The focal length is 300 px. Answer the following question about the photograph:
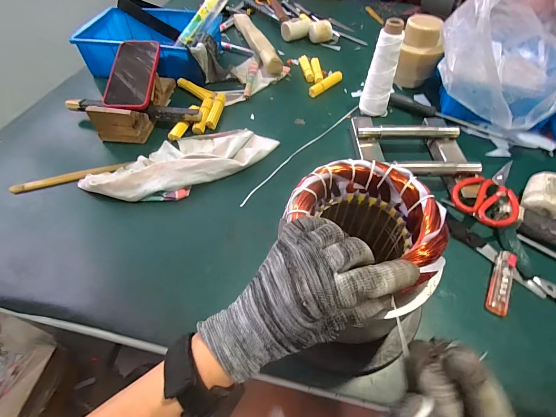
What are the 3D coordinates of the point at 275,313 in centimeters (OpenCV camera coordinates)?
(-0.2, 7.4, 21.6)

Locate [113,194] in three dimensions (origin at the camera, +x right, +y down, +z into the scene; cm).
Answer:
(-25.2, -2.3, 46.7)

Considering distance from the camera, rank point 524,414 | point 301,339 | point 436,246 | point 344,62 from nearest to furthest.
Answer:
point 301,339
point 436,246
point 524,414
point 344,62

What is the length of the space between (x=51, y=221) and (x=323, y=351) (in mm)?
423

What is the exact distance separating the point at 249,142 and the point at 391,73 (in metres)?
0.293

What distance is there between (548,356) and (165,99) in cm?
73.3

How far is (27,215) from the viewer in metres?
0.448

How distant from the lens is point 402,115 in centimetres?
60.9

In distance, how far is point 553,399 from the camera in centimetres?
31.9

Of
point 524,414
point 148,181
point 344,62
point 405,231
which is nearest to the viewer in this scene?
point 405,231

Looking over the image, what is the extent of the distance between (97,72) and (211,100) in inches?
11.93

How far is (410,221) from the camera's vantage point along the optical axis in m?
0.280

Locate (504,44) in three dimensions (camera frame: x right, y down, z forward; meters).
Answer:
(0.501, -0.363, 0.642)

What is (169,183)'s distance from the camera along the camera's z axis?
1.528ft

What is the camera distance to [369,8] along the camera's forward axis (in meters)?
0.945

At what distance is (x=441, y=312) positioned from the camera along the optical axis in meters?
0.370

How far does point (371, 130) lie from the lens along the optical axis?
0.524 meters

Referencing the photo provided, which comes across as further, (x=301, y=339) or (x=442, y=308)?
(x=442, y=308)

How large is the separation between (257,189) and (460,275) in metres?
0.315

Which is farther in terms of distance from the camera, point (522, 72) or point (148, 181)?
point (522, 72)

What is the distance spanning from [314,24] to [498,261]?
693 mm

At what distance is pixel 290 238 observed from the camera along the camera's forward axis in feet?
0.763

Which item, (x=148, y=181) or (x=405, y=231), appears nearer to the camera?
(x=405, y=231)
